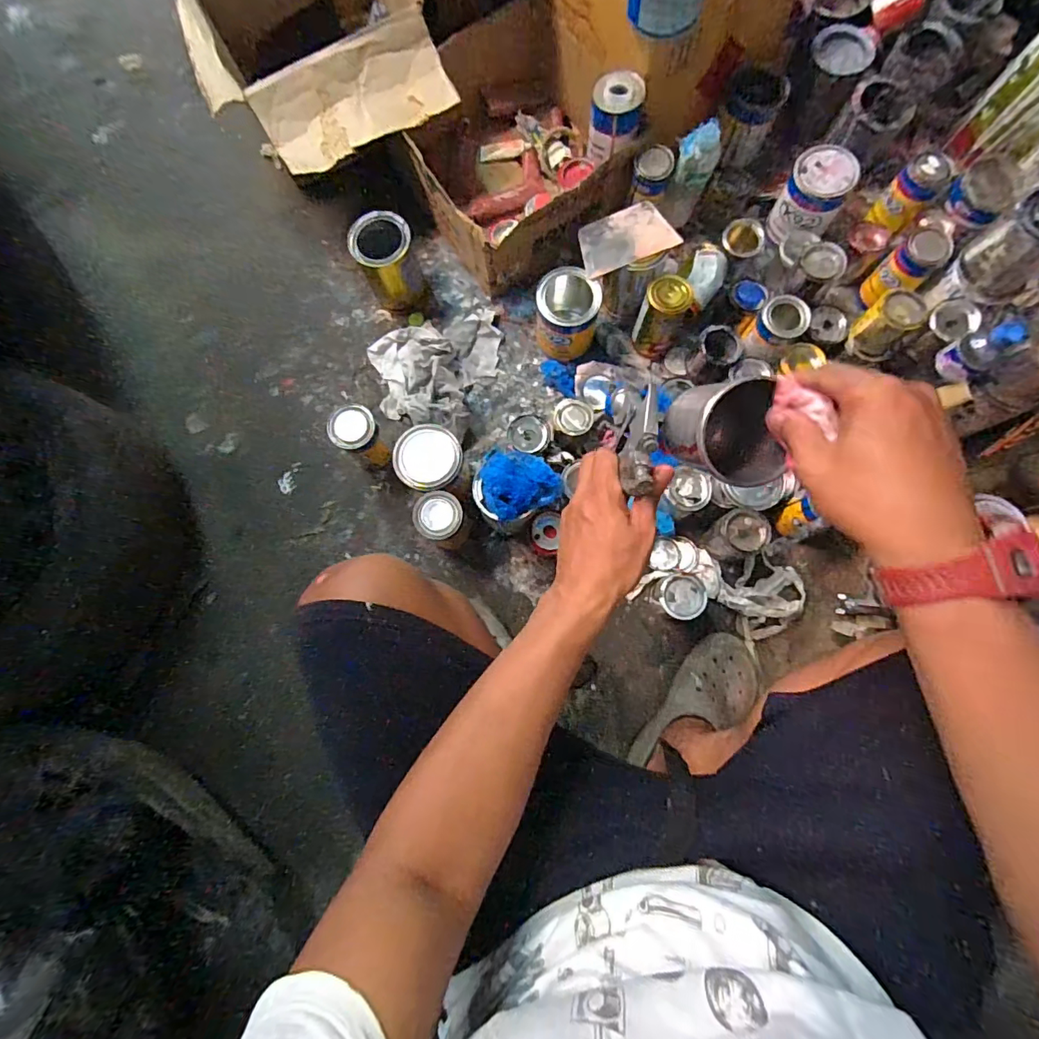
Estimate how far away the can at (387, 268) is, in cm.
88.8
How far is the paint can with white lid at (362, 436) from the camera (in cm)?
83.7
